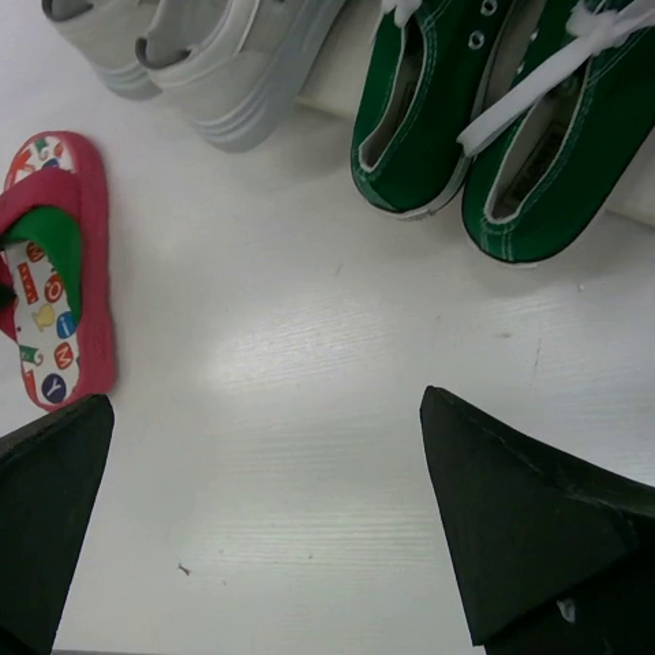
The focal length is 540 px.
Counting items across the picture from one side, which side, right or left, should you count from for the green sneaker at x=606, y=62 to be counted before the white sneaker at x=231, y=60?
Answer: right
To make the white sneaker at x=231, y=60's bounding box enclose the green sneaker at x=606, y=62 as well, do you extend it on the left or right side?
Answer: right
